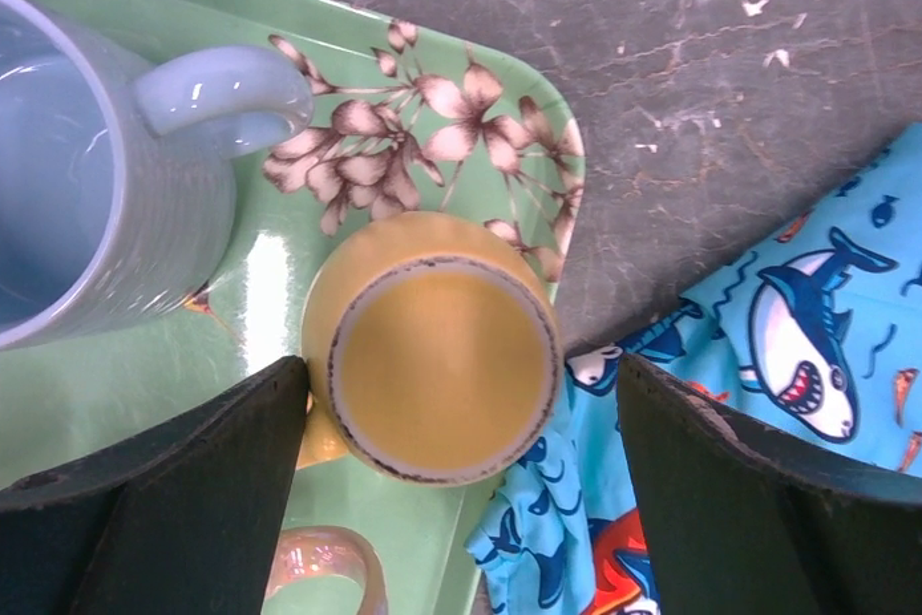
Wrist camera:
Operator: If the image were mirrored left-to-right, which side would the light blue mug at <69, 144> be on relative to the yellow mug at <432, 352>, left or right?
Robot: right
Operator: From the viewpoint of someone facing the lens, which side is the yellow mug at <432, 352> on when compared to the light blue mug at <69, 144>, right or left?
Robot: left
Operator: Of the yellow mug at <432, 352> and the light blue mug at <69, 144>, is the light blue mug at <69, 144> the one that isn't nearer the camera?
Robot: yes
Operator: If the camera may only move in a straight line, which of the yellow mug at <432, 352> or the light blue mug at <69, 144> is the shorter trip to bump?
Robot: the yellow mug
